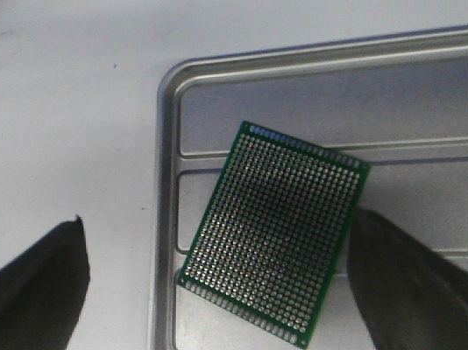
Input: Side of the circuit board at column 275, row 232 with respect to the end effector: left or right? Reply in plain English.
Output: To grasp the circuit board at column 275, row 232, the jaws have to slide right.
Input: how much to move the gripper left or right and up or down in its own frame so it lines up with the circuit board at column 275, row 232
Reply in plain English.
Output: The sideways and vertical offset from the gripper's axis to the circuit board at column 275, row 232 is 26 mm to the right and 38 mm down.
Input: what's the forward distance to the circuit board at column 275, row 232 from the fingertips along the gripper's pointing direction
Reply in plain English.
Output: Counting only the direction the gripper points, the circuit board at column 275, row 232 is ahead of the jaw tips by 64 mm.
